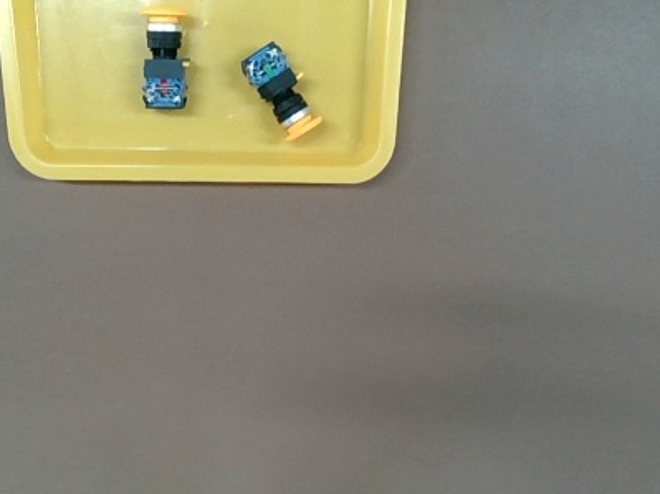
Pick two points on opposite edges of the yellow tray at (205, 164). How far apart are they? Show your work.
True span: about 33.4 cm
Opposite edges: (0, 50), (402, 50)
Span in the image = 402 - 0 = 402 px
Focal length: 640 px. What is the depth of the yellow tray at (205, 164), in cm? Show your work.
Depth = focal length * true span / span in the image = 640 * 33.4 / 402 = 53.2 cm
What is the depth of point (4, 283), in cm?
61.5
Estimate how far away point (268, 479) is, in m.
0.68
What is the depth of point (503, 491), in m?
0.69
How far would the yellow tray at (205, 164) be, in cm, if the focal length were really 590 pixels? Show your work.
Depth = focal length * true span / span in the image = 590 * 33.4 / 402 = 49.0 cm
